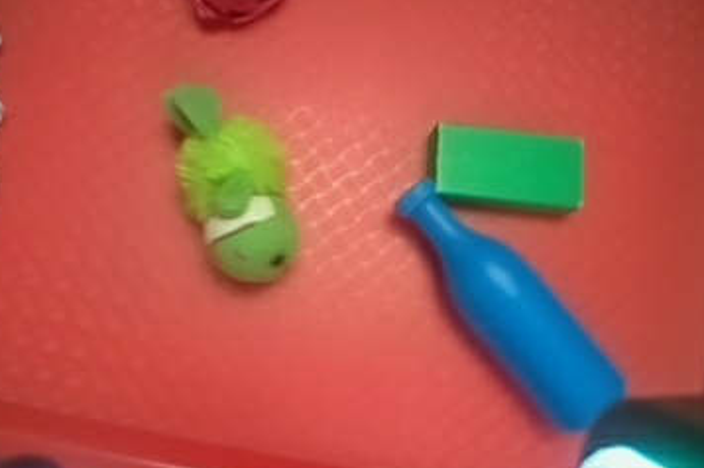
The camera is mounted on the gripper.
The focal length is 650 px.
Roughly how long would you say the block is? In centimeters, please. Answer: 6.1 cm or so.
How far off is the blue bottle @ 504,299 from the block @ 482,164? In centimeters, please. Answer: Somewhere around 5.5 cm.
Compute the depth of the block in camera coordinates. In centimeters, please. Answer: Looks like 25.1 cm.
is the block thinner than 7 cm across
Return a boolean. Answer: true
